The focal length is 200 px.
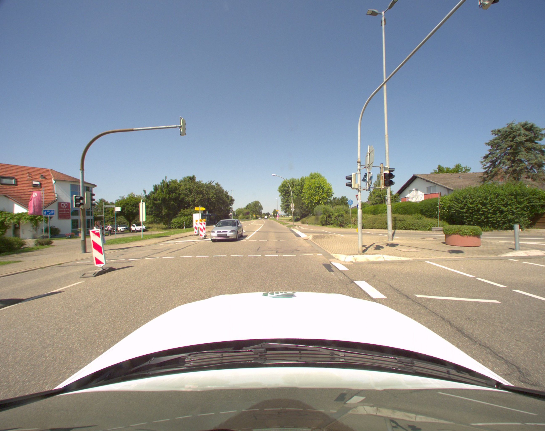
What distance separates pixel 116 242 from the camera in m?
14.2

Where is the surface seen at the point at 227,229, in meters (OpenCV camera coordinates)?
(-3.07, 0.94, 12.84)

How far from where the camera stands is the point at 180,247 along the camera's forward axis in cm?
1044

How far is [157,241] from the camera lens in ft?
49.4

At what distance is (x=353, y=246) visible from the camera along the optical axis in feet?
31.9

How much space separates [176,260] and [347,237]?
10.3 meters

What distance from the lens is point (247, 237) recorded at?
14.6 meters

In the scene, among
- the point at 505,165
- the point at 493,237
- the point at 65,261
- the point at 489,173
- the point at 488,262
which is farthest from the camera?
the point at 489,173

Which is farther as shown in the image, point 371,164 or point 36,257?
point 36,257

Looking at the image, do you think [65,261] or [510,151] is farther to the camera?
[510,151]

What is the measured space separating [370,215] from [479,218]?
1290cm

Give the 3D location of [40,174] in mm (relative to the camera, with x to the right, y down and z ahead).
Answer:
(-34718, -5810, 30055)

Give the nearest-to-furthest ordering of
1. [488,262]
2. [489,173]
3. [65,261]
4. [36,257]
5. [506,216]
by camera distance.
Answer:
[488,262]
[65,261]
[36,257]
[506,216]
[489,173]

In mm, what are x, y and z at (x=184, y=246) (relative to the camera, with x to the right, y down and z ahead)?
(-5075, 1750, 11237)

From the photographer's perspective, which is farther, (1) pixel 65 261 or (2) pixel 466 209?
(2) pixel 466 209

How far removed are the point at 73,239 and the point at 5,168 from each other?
47.6ft

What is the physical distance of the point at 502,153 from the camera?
51.7 feet

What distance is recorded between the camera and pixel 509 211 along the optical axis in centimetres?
1367

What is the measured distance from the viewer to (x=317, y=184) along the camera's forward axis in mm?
52683

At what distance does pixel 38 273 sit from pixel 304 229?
19640mm

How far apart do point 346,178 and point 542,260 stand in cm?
634

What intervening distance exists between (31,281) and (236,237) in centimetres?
858

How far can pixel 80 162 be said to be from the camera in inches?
406
